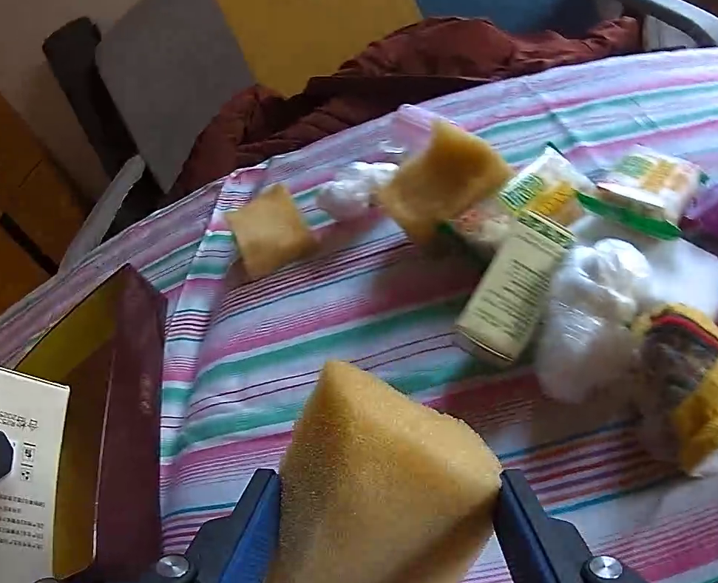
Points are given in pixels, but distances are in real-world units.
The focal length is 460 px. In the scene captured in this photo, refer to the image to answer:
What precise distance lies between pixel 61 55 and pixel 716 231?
143.2 centimetres

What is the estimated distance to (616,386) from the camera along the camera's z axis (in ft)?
0.562

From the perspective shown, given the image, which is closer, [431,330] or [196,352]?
[431,330]

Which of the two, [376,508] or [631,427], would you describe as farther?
[631,427]

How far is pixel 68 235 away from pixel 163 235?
3.486 feet

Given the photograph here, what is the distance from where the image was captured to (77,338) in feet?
1.328

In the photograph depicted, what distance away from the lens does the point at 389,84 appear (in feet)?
1.728

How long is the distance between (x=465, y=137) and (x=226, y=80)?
866 mm

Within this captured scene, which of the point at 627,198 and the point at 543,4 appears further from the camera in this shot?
the point at 543,4

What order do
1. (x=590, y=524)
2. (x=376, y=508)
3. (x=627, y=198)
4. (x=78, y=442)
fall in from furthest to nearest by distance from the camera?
(x=78, y=442) → (x=627, y=198) → (x=590, y=524) → (x=376, y=508)

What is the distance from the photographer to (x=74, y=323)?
39.5 cm

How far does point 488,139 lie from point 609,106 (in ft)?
0.385

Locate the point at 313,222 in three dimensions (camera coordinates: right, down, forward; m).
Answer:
(-0.037, -0.057, 0.374)

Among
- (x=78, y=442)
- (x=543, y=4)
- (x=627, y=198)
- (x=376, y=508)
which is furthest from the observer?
(x=543, y=4)

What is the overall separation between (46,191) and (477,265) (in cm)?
152.3

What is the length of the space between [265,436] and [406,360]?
0.090m

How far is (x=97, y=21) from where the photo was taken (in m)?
0.993

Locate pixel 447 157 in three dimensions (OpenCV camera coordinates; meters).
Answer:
(0.052, -0.082, 0.261)

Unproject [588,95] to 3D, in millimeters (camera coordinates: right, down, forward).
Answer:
(205, -189, 355)

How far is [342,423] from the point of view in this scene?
9.8 centimetres

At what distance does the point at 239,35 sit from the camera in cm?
87.0

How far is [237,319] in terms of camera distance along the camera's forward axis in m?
0.328

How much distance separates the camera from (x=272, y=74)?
919mm
